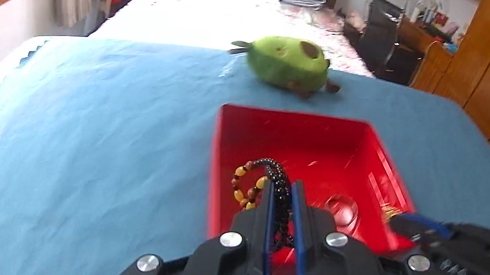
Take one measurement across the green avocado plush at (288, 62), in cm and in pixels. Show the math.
Actual size ≈ 20.6 cm
Opposite edges: (233, 41), (327, 77)
Size in the image = √((327 − 233)² + (77 − 41)²) = 101 px
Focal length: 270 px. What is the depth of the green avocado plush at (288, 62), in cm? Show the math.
Depth = focal length × actual size ÷ size in the image = 270 × 20.6 ÷ 101 = 55.1 cm
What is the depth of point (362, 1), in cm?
266.0
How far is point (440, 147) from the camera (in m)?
0.568
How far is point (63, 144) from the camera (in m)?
0.301
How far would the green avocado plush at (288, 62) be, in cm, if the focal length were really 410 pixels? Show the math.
Depth = focal length × actual size ÷ size in the image = 410 × 20.6 ÷ 101 = 83.6 cm
